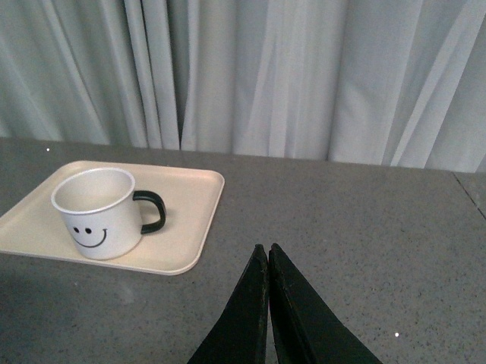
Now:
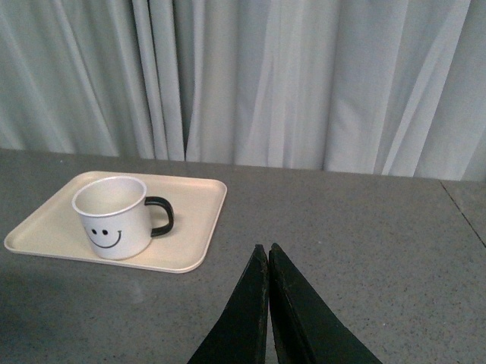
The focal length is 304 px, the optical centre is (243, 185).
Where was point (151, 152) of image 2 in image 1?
[144, 139]
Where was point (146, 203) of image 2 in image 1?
[134, 198]
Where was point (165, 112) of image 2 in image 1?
[158, 97]
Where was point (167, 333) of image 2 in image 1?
[156, 344]
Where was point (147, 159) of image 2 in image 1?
[140, 148]
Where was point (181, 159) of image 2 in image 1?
[176, 148]
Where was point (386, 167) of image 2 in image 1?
[396, 158]
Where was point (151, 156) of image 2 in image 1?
[144, 144]
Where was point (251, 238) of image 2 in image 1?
[251, 235]
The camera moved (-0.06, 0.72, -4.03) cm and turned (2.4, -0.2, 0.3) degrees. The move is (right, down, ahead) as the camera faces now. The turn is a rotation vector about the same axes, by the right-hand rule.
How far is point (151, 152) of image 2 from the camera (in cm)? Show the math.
In image 1: (144, 139)
Lens distortion: small
Without the rotation = (144, 139) rotated by (-2.4, 0.2, -0.3) degrees = (145, 153)
Disparity in x = 145 − 151 = -6 px, too small to triangulate
Depth ≈ 68.6 cm
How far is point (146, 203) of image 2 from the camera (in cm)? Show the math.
In image 1: (134, 198)
Lens distortion: small
Without the rotation = (134, 198) rotated by (-2.4, 0.2, -0.3) degrees = (135, 211)
Disparity in x = 135 − 146 = -11 px
Pixels from centre = 135 − 243 = -108 px
Depth = (focal length × move right − pixels from centre × move ahead) ÷ disparity = (304 × (-0.06) − (-108) × (-4.03)) ÷ (-11) = (-18.24 − 435.24) ÷ (-11) = -453.48 ÷ (-11) = 41.2 cm
